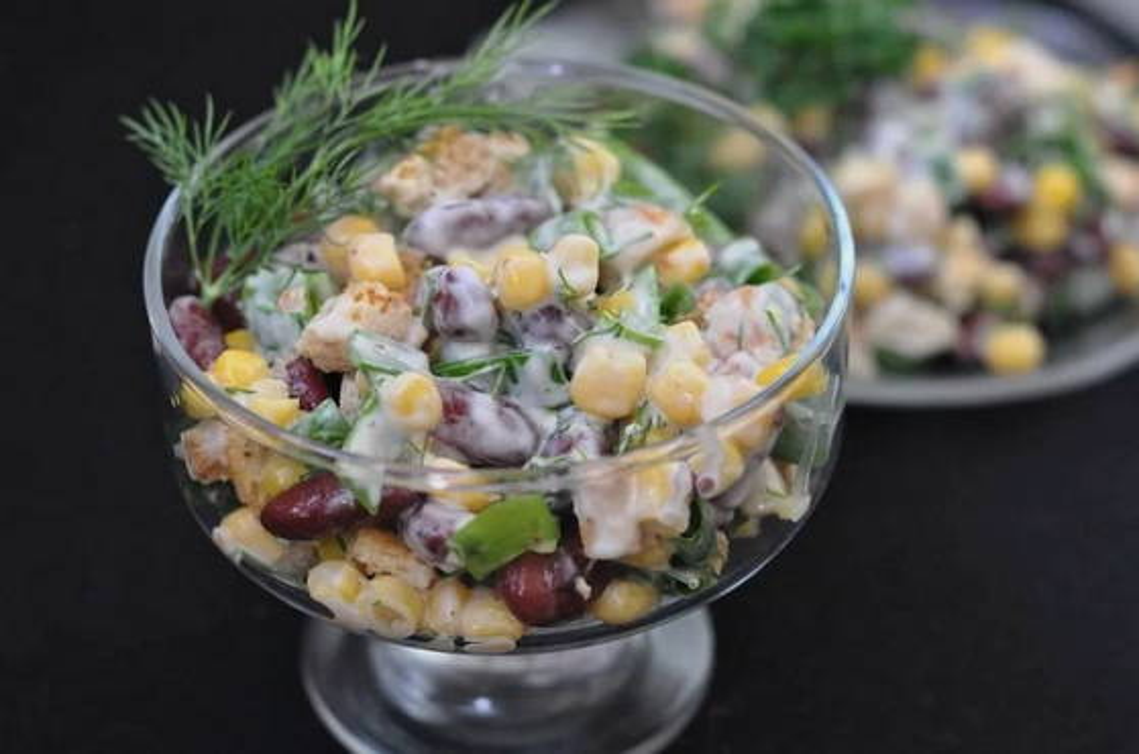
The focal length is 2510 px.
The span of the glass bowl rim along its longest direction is 8.9 cm.
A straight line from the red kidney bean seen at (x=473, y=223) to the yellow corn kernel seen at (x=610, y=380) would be 4.0 cm long.
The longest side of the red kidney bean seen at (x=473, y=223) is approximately 2.0 cm.
